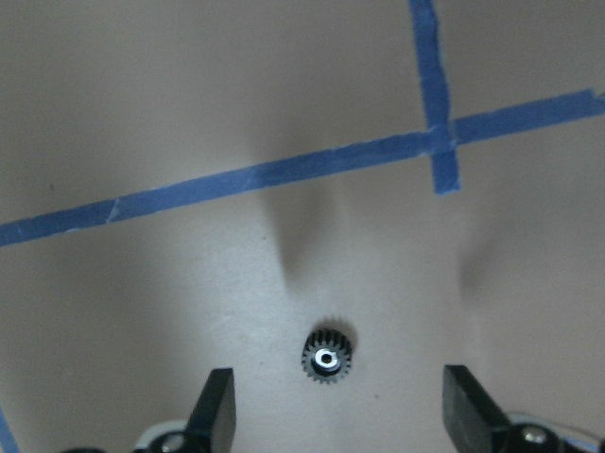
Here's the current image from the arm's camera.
(1) how much further forward from fingertips to the bearing gear at (327, 359)
I need it in meters. No need to be exact.
Solution: 0.03 m
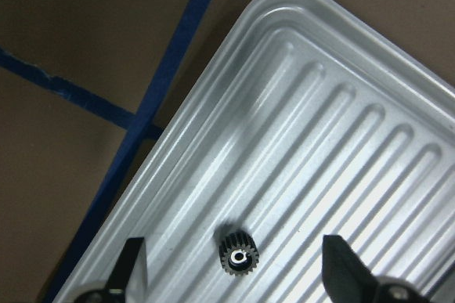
(2) how much further forward from fingertips to the ribbed silver tray at (330, 150)
I need it in meters. No need to be exact.
Solution: 0.04 m
